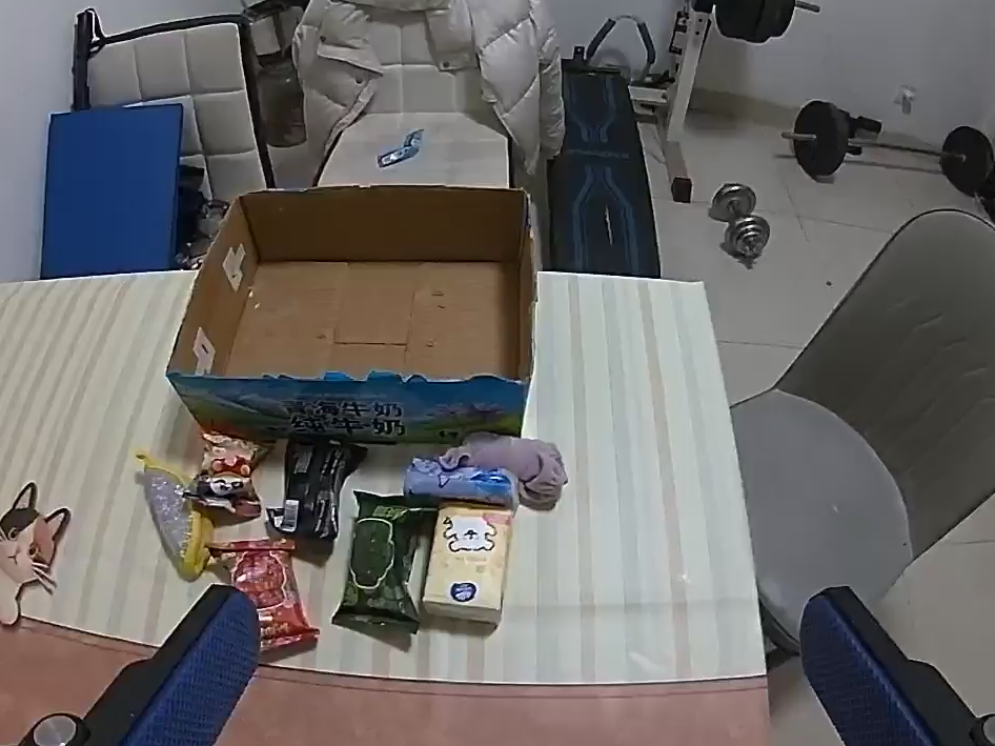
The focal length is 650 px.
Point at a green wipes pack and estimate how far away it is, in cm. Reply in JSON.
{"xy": [383, 560], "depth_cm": 49.4}
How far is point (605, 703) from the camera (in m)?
0.49
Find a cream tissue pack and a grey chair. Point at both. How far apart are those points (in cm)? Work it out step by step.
Cream tissue pack: pixel (469, 565), depth ≈ 50.3 cm
Grey chair: pixel (904, 386), depth ≈ 87.5 cm
Offset in the image plane ≈ 63.6 cm
Depth offset = 87.5 − 50.3 = 37.2 cm
Straight-line distance = √(offset in the image plane² + depth offset²) = √(63.6² + 37.2²) = 73.7 cm
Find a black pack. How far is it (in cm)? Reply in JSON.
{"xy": [317, 491], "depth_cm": 55.2}
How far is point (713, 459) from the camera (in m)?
0.62
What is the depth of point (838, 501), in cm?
91.5
